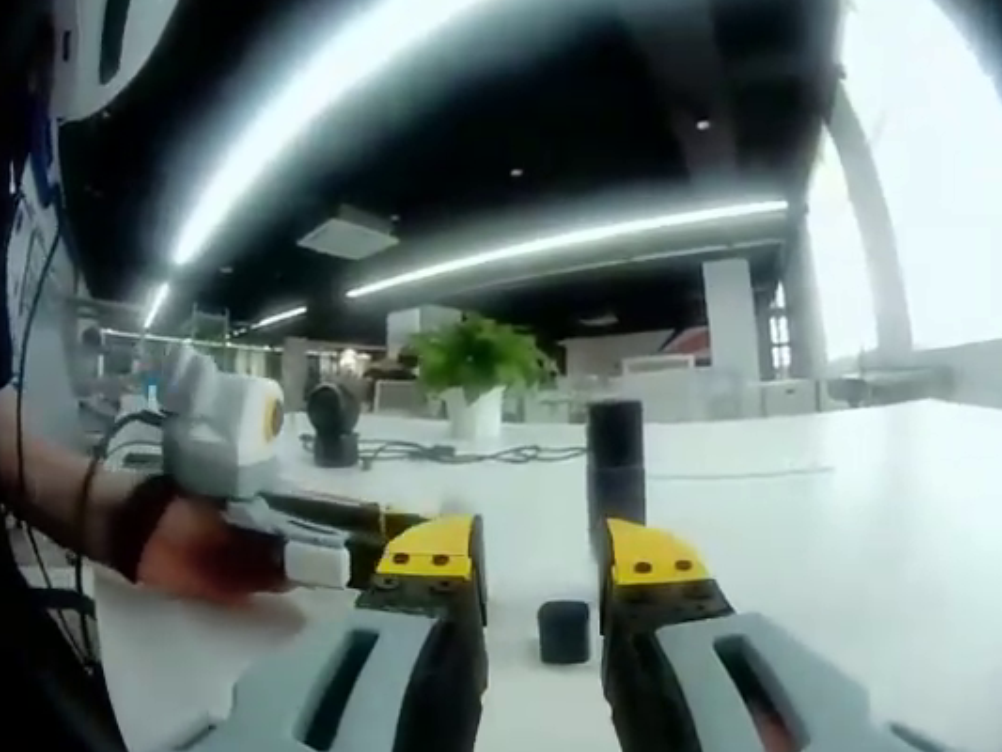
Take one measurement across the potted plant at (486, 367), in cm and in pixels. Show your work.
Real span ≈ 28.1 cm
Endpoints: (438, 396), (535, 338)
Span in the image = √((535 - 438)² + (396 - 338)²) = 113 px
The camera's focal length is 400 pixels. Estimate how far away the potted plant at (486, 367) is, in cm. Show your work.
Depth = focal length × real span / span in the image = 400 × 28.1 / 113 = 99.5 cm
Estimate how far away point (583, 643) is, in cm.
14.0
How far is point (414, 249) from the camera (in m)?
4.107
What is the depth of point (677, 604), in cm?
6.1
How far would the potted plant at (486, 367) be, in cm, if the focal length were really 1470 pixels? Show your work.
Depth = focal length × real span / span in the image = 1470 × 28.1 / 113 = 365.5 cm
